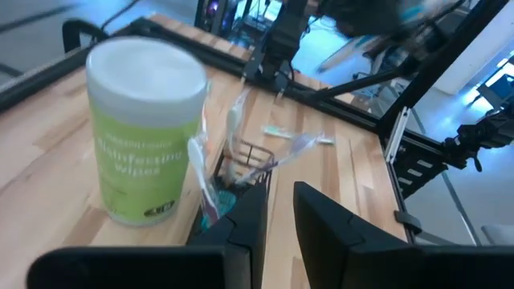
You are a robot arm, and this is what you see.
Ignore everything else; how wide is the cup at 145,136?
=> Approx. 10.3 cm
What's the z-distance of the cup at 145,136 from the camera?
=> Approx. 23.4 cm
